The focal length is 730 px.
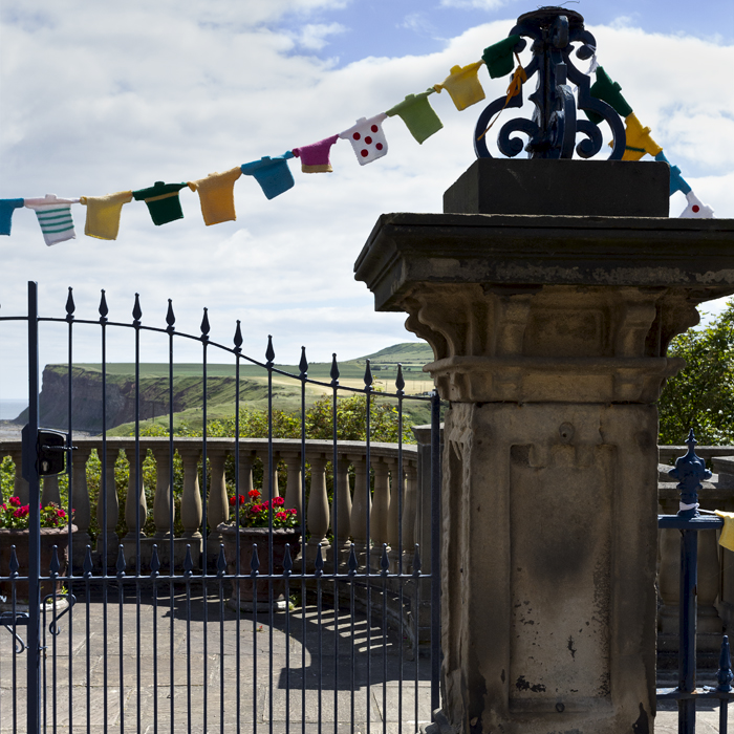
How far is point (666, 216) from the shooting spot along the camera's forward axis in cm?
237

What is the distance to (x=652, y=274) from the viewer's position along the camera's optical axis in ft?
7.20

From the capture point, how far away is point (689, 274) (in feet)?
7.24

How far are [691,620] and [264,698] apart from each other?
9.40ft

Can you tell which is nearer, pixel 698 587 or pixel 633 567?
pixel 633 567

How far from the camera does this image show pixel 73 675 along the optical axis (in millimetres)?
4828

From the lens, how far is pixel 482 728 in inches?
91.6

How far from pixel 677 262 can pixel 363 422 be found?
47.0ft

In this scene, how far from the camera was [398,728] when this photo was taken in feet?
12.4

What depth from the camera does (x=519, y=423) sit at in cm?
236

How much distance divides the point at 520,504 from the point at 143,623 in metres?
4.29

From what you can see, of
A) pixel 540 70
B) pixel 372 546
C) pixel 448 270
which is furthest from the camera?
pixel 372 546

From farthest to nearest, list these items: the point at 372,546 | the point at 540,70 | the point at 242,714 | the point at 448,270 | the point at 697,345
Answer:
the point at 697,345 → the point at 372,546 → the point at 242,714 → the point at 540,70 → the point at 448,270

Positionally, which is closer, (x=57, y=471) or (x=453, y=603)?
(x=453, y=603)

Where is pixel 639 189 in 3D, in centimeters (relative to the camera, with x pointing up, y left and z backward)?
(57, -87, -234)

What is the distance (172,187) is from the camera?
426cm

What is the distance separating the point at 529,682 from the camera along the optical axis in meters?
2.38

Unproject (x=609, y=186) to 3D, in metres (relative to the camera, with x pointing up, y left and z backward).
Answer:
(0.58, -0.78, -2.34)

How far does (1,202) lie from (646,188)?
3.72 metres

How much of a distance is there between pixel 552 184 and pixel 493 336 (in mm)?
520

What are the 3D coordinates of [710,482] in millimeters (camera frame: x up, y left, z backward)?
(-797, -2362, -5023)

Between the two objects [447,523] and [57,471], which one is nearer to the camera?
[447,523]

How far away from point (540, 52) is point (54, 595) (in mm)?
3221
